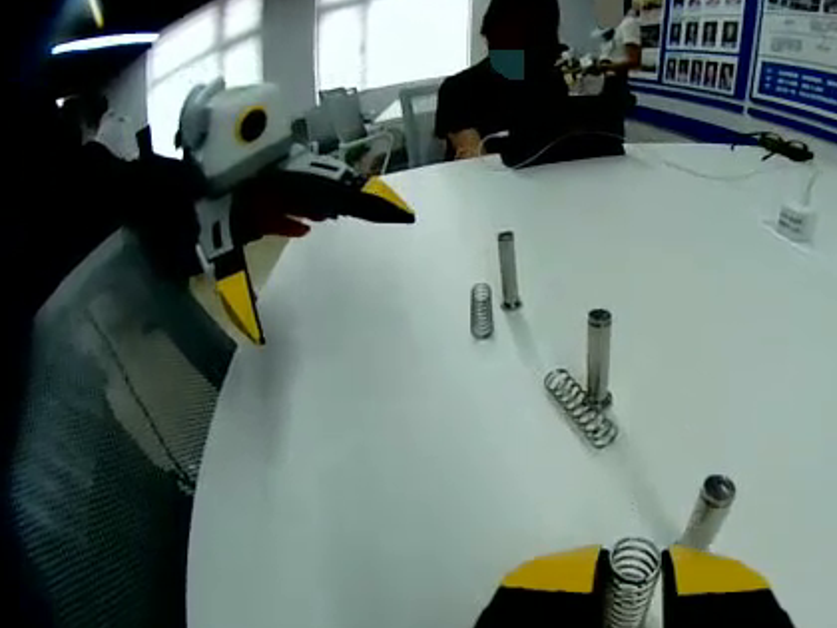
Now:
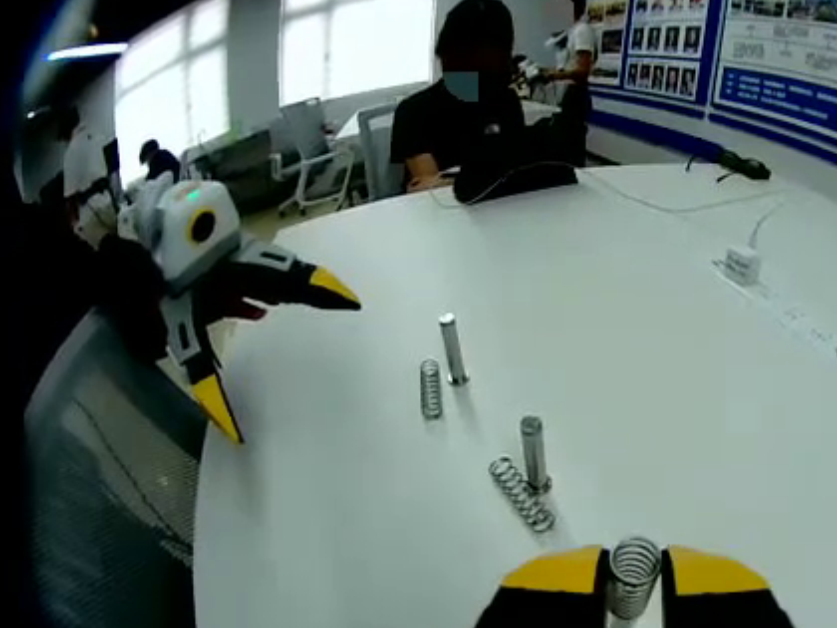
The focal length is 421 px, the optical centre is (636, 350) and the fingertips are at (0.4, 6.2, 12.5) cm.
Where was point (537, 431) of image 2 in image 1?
[605, 324]
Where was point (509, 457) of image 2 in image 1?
[566, 368]
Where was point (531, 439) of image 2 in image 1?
[597, 333]
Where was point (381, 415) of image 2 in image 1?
[424, 338]
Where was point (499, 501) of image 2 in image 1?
[553, 415]
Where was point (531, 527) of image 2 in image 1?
[590, 442]
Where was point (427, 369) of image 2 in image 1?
[478, 292]
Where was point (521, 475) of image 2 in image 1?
[579, 385]
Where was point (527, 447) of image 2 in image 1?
[592, 342]
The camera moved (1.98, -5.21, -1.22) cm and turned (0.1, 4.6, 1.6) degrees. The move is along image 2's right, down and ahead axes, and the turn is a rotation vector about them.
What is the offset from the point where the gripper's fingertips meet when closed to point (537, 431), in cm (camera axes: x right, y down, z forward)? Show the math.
In image 1: (605, 324)
Lens distortion: small
With the camera's turn undone = (605, 324) rotated by (-0.1, -4.6, -1.6) degrees = (570, 326)
Shift in y = 326 - 431 = -105 px
Pixels from centre = 326 - 350 = -24 px
Depth = (focal length × move down - pixels from centre × move ahead) / shift = (421 × (-5.21) - (-24) × (-1.22)) / (-105) = (-2193.41 - 29.28) / (-105) = -2222.69 / (-105) = 21.2 cm
Right of the camera ≈ -5.2 cm
Down from the camera ≈ 4.2 cm
From the fingertips = (right, down, depth) - fingertips = (-5.2, 4.2, 21.2) - (0.4, 6.2, 12.5) = (-5.6, -2.0, 8.7) cm
Between the fingers? no
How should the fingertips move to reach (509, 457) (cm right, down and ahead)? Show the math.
In image 1: (566, 368)
Lens distortion: small
With the camera's turn undone = (566, 368) rotated by (-0.1, -4.6, -1.6) degrees = (531, 372)
Shift in y = 372 - 457 = -85 px
Pixels from centre = 372 - 350 = 22 px
Depth = (focal length × move down - pixels from centre × move ahead) / shift = (421 × (-5.21) - 22 × (-1.22)) / (-85) = (-2193.41 - (-26.84)) / (-85) = -2166.57 / (-85) = 25.5 cm
Right of the camera ≈ -8.1 cm
Down from the camera ≈ 6.8 cm
From the fingertips = (right, down, depth) - fingertips = (-8.1, 6.8, 25.5) - (0.4, 6.2, 12.5) = (-8.5, 0.6, 13.0) cm
Between the fingers? no
